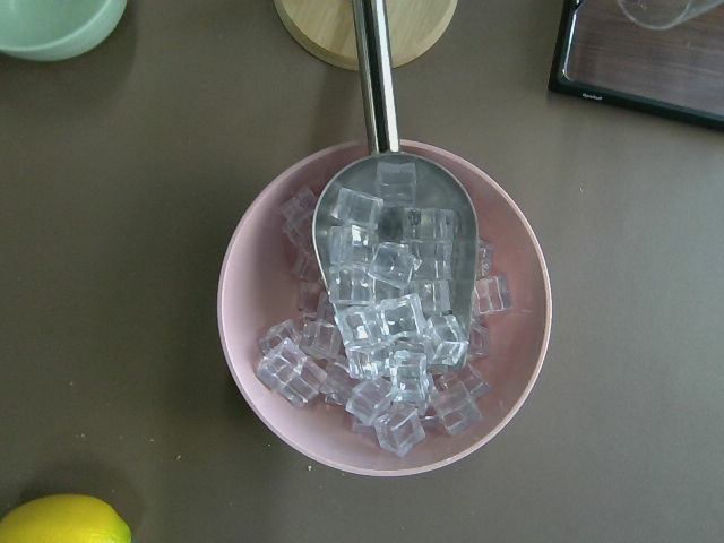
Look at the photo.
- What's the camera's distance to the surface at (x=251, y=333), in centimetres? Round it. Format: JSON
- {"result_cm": 35}
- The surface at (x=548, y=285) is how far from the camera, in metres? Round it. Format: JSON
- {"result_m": 0.32}
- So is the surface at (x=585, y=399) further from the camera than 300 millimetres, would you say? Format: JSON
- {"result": true}
